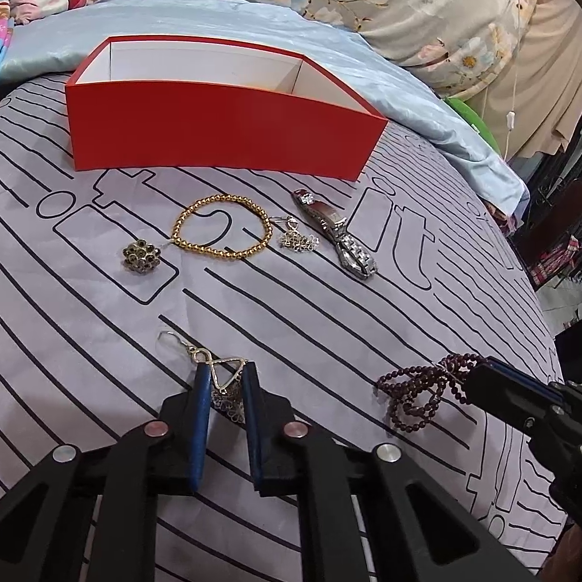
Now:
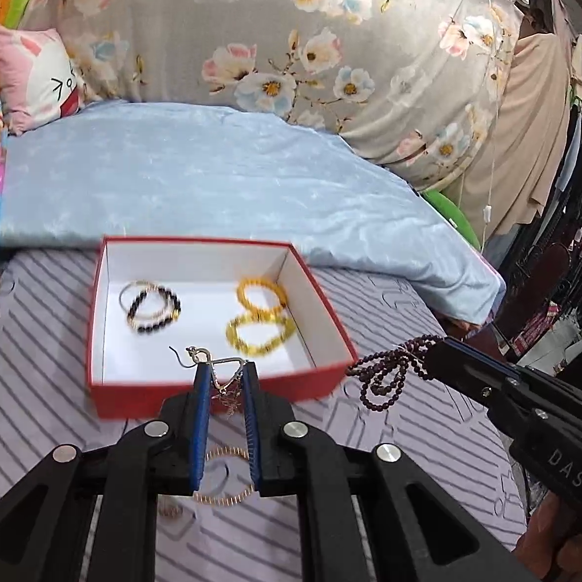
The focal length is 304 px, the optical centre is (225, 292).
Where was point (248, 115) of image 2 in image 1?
[263, 6]
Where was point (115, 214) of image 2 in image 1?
hidden
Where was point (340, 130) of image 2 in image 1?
[359, 29]
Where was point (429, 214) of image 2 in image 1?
[451, 111]
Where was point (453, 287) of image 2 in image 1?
[478, 162]
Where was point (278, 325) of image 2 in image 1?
hidden
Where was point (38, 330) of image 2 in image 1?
[27, 120]
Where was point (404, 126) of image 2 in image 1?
[426, 33]
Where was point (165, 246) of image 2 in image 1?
[171, 44]
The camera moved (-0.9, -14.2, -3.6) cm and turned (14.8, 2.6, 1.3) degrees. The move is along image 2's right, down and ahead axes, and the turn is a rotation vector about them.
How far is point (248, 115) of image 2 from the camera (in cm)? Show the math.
Match in image 1: (263, 6)
Lens distortion: too large to triangulate
Depth by eye ≈ 95.6 cm
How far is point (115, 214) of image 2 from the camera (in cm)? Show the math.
Match in image 1: hidden, so can't triangulate
Depth by eye ≈ 38.9 cm
